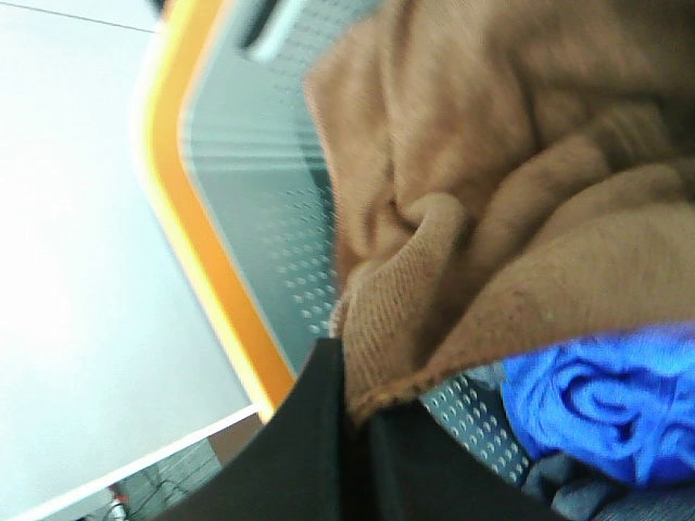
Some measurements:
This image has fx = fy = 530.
How far is point (335,469) from me, looking through this camera, in cm? 7.1
What is the true 3D distance from point (578,505) to the blue cloth located at (586,403), in cm? 5.5
Which of the two, the blue cloth located at (586,403) or point (319,475), is further from the camera? blue cloth located at (586,403)
From where this photo was taken, how far away is point (647,474), in cm? 28.0
